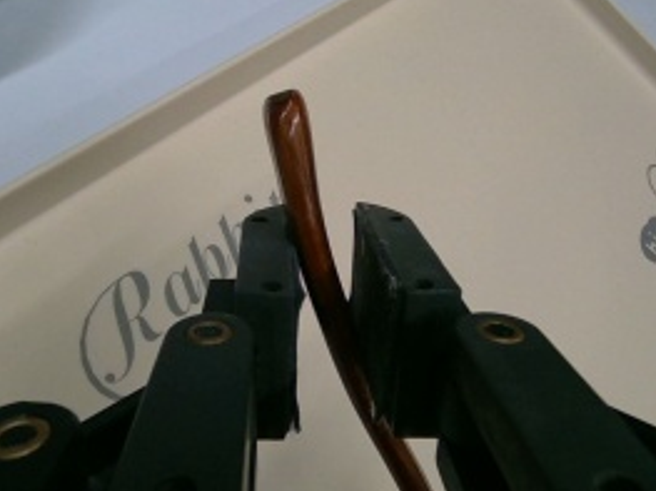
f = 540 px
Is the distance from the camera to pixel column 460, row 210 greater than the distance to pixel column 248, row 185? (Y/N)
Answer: Y
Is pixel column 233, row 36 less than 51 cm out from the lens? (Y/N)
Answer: Y
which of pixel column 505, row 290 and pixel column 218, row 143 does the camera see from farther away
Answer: Pixel column 505, row 290
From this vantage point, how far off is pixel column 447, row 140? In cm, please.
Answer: 24.0 cm
